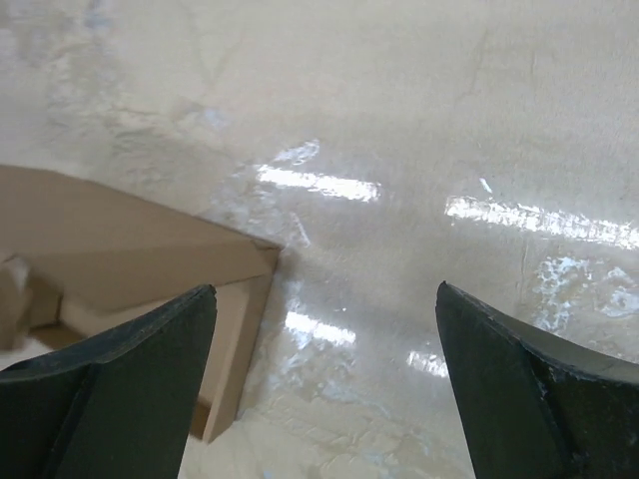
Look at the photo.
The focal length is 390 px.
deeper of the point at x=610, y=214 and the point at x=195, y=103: the point at x=195, y=103
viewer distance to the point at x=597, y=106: 196 mm
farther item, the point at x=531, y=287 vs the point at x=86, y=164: the point at x=86, y=164
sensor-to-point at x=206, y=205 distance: 285 mm
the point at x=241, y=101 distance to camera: 275 mm
